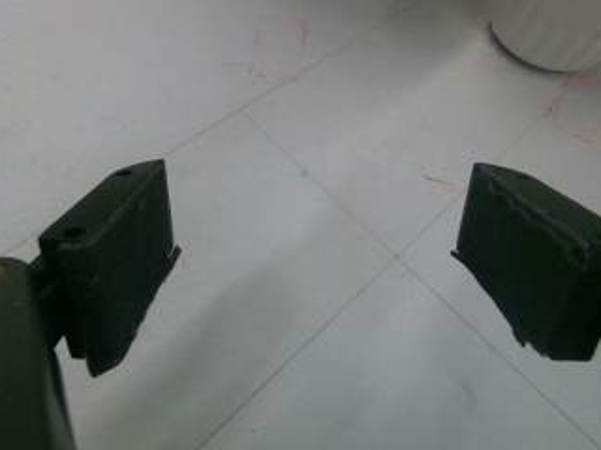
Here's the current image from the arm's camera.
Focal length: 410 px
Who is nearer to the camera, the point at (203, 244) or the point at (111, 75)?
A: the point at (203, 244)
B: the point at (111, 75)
A
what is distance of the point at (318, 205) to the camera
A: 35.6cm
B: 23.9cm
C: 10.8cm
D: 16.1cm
D
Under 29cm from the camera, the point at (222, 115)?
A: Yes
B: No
A
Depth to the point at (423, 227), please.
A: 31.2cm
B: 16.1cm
B
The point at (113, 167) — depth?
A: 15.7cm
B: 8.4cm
A
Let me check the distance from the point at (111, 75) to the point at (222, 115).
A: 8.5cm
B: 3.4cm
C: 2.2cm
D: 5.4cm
D
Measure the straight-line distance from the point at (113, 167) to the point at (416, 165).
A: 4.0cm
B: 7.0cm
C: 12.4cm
C
